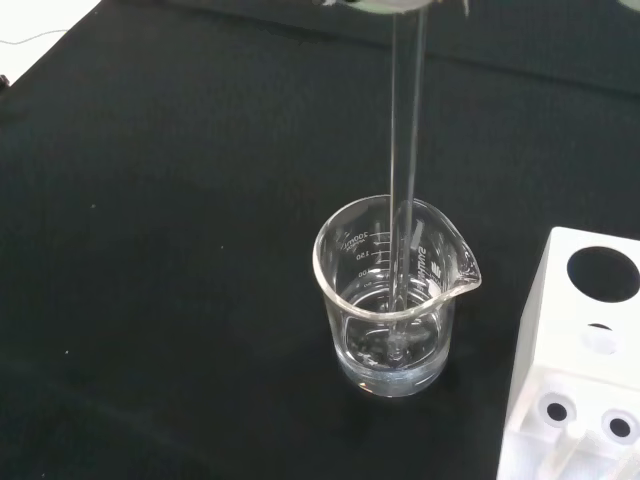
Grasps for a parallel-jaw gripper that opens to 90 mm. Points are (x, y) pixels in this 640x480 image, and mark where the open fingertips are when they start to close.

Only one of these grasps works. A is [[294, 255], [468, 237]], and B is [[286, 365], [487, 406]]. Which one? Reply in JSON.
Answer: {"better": "A", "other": "slips"}

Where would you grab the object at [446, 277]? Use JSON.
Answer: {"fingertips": [[307, 315], [483, 277]]}

